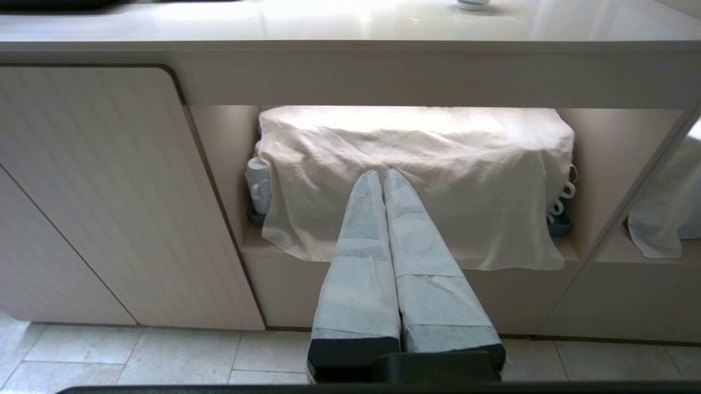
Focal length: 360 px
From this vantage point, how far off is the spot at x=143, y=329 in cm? 115.9 cm.
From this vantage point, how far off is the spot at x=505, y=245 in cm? 82.8 cm.
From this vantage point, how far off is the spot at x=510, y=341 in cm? 110.9 cm.
